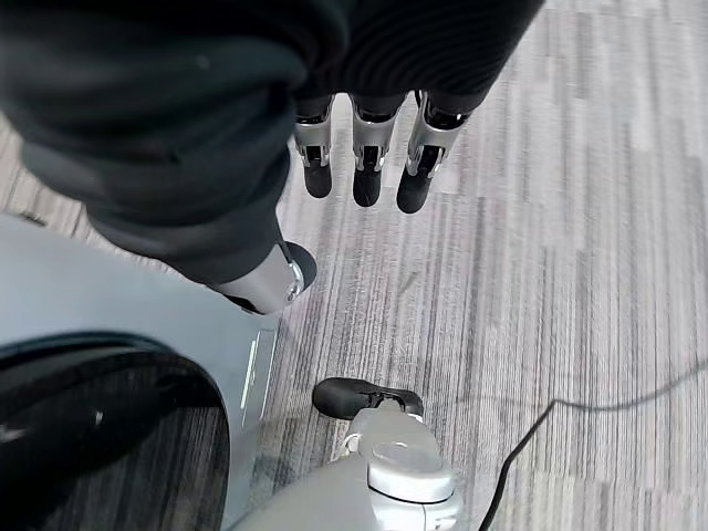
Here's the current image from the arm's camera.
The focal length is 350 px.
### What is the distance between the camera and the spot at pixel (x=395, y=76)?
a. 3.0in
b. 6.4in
a

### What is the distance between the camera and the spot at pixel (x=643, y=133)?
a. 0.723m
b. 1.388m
a

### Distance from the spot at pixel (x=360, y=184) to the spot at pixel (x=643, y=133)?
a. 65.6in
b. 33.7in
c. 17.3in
b

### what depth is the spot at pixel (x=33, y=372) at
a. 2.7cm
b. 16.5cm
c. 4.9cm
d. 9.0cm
b

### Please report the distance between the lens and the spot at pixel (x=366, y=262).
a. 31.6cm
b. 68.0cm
b

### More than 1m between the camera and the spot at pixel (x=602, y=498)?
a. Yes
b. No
b

